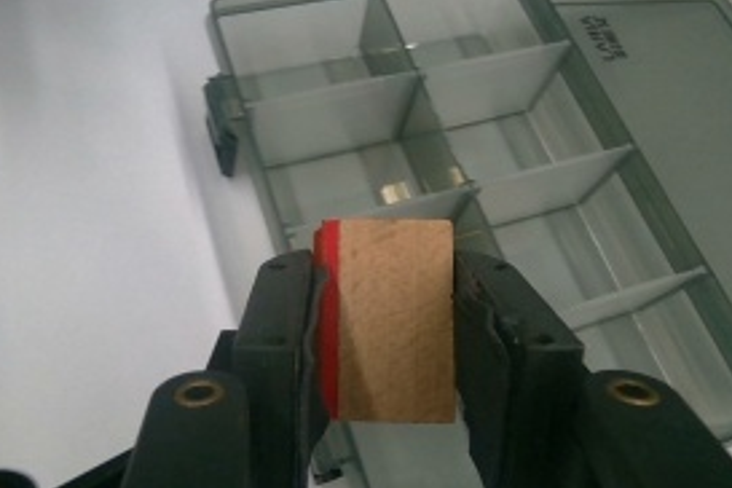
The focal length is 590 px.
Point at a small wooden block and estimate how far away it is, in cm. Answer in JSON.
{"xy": [384, 256], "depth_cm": 8.6}
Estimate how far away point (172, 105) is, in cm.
23.9
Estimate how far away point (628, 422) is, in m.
0.06
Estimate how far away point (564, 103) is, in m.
0.24
